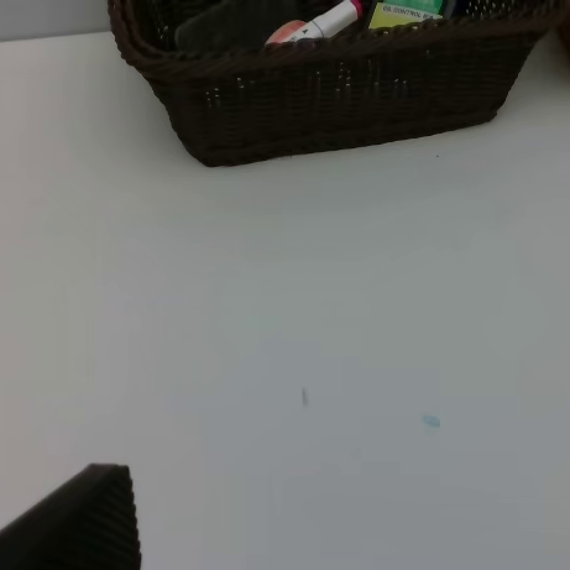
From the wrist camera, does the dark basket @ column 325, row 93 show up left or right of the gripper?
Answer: Left
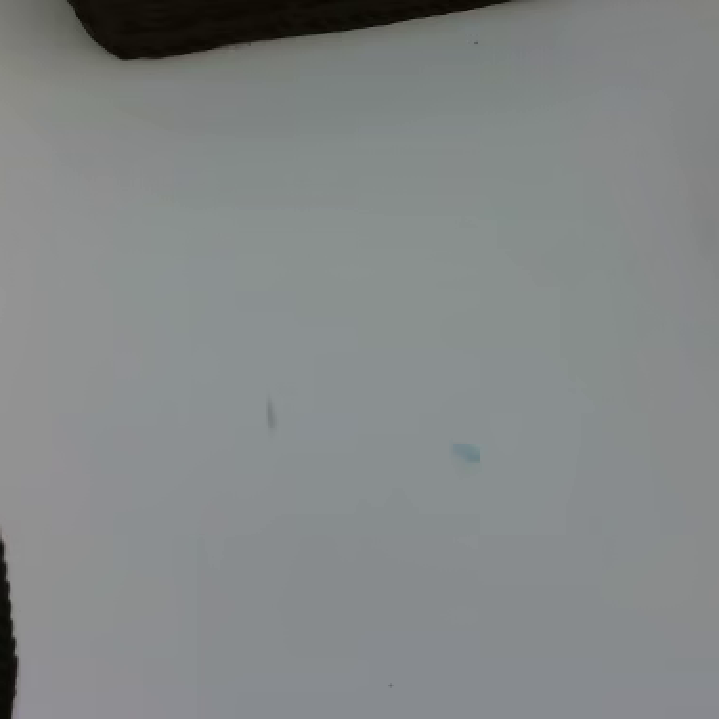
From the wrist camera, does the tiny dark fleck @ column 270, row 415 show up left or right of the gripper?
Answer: Left
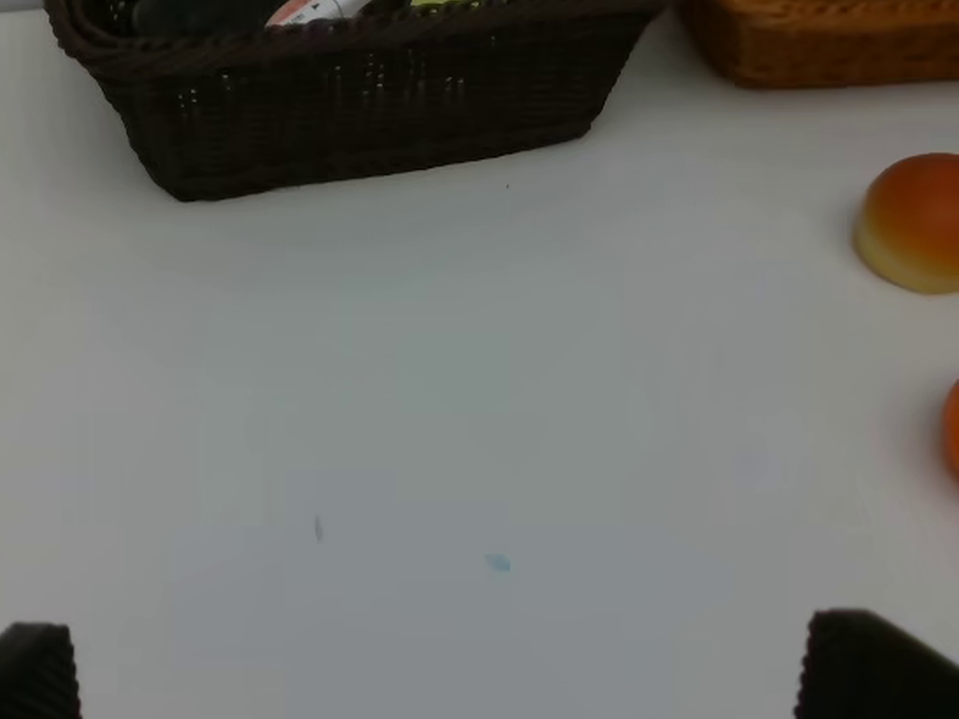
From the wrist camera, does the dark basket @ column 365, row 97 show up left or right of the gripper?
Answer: Left
